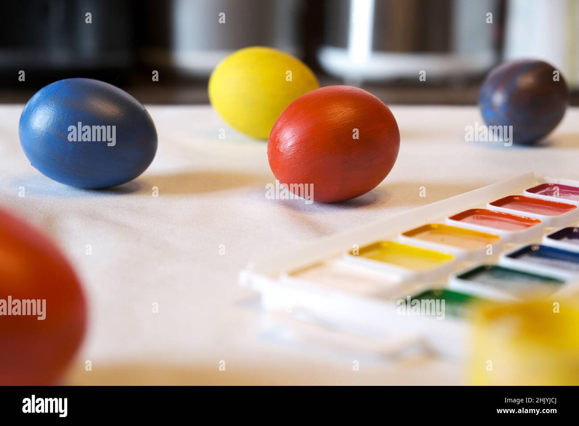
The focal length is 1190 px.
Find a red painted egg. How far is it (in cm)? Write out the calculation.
Pixel: (333, 144)
Opposite edges: (268, 157), (397, 129)
Size in the image = √((397 - 268)² + (157 - 129)²) = 132 px
Real size ≈ 5.1 cm
Depth = focal length × real size / size in the image = 1190 × 5.1 / 132 = 46.0 cm
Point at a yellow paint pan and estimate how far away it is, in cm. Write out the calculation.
Pixel: (403, 260)
Opposite edges: (348, 254), (451, 265)
Size in the image = √((451 - 348)² + (265 - 254)²) = 104 px
Real size ≈ 3.5 cm
Depth = focal length × real size / size in the image = 1190 × 3.5 / 104 = 40.0 cm
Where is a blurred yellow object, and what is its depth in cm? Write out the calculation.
Pixel: (258, 88)
Opposite edges: (214, 106), (307, 67)
Size in the image = √((307 - 214)² + (106 - 67)²) = 101 px
Real size ≈ 5.0 cm
Depth = focal length × real size / size in the image = 1190 × 5.0 / 101 = 58.9 cm
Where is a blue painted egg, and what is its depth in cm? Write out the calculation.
Pixel: (87, 134)
Opposite edges: (21, 120), (156, 149)
Size in the image = √((156 - 21)² + (149 - 120)²) = 138 px
Real size ≈ 5.5 cm
Depth = focal length × real size / size in the image = 1190 × 5.5 / 138 = 47.4 cm
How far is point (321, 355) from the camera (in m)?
0.352
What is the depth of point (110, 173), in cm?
47.6
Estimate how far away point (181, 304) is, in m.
0.381
